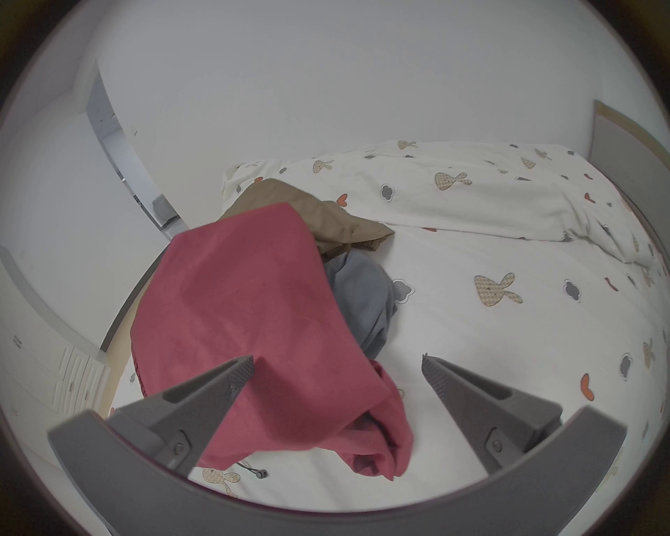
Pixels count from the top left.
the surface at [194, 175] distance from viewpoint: 99.8 cm
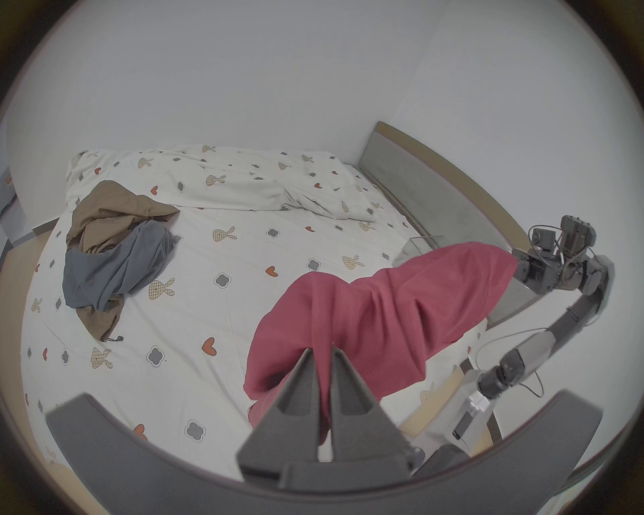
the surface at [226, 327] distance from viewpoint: 37.4 cm
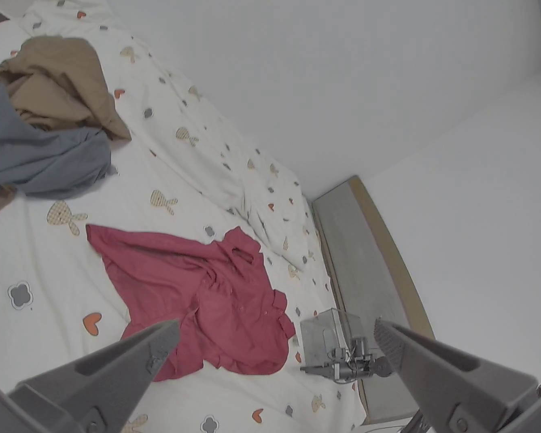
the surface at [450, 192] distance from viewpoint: 107.2 cm
